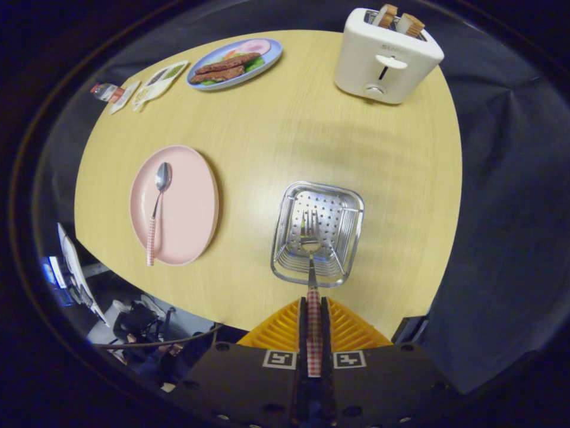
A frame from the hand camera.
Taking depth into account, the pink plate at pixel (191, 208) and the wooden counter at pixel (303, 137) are 22 cm apart.
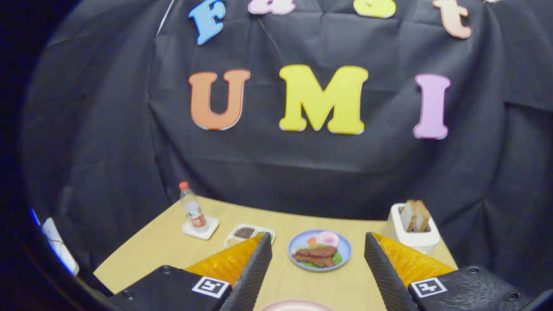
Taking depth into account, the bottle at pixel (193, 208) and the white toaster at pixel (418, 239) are 69 cm apart.
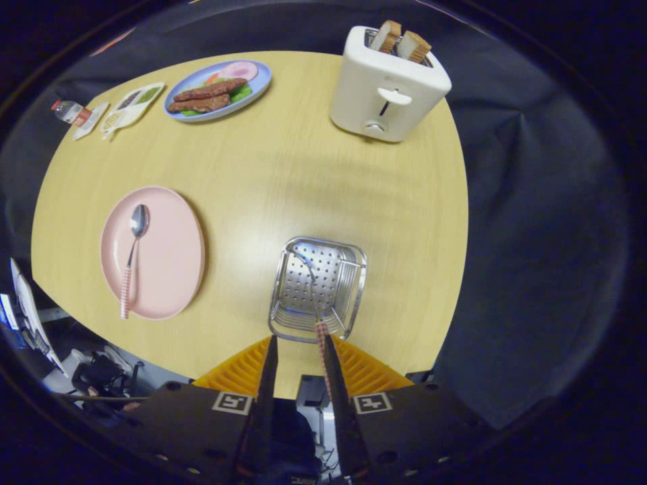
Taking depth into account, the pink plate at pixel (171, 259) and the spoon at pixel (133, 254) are 8 cm apart.
